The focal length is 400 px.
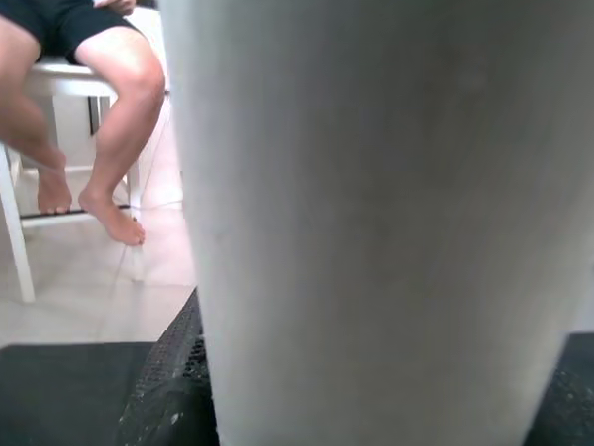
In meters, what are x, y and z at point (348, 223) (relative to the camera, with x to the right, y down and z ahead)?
(0.006, 0.000, 0.048)

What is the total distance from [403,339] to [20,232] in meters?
1.190

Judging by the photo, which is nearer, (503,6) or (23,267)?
(503,6)

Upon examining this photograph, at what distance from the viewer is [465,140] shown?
0.044m

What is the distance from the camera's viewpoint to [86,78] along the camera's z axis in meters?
0.916

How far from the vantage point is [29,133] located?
894 millimetres

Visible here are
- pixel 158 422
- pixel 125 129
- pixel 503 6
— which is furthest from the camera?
pixel 125 129

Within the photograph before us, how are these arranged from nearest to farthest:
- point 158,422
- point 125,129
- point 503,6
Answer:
point 503,6 < point 158,422 < point 125,129

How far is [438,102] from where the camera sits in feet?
0.138

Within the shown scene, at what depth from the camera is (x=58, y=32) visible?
2.917 ft

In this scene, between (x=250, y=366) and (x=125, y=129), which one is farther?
(x=125, y=129)

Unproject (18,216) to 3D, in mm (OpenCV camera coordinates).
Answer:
(-684, -17, 993)

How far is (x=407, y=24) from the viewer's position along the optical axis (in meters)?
0.040

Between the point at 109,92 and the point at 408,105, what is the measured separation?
105.4 centimetres

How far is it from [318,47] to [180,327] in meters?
0.052

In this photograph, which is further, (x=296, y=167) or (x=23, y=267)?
(x=23, y=267)

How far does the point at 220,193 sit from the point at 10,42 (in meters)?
1.008

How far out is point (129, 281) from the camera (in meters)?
1.239

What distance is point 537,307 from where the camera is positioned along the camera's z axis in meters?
0.054

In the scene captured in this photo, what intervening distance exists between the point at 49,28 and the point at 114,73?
0.168 metres

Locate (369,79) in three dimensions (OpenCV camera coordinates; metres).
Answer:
(0.007, -0.015, 0.042)

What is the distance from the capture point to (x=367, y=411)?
5.9cm
